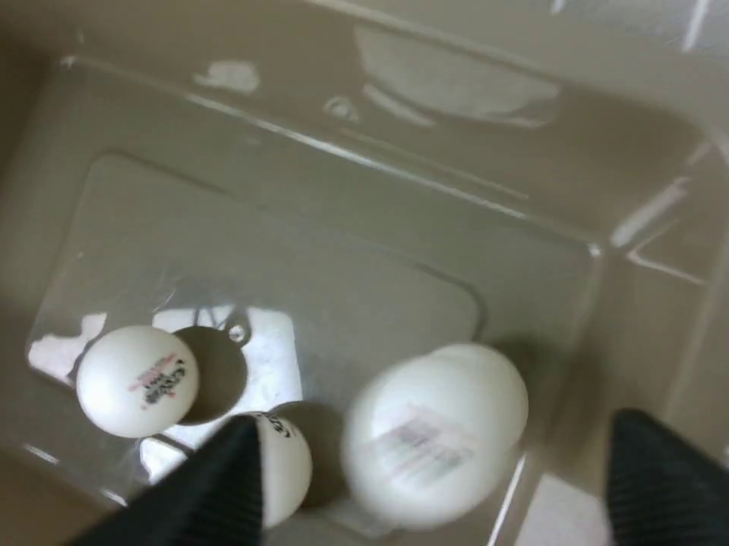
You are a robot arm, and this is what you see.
In three-dimensional space, how far apart are pixel column 33, row 384 and pixel column 628, row 403? -> approx 237 mm
Tell me how far it is between pixel column 132, row 368 and pixel column 645, row 47. -> The distance is about 192 mm.
camera to pixel column 498, row 309 distance pls -> About 244 mm.
Measure pixel column 370, row 216 to pixel column 465, row 211, straight line. -> Roughly 36 mm.
Can you see whether pixel column 465, row 211 or pixel column 628, row 403 is farther from the camera? -> Pixel column 465, row 211 is further away.
If I'm looking through this camera, how far away is pixel column 33, row 384? -> I'd estimate 295 mm.
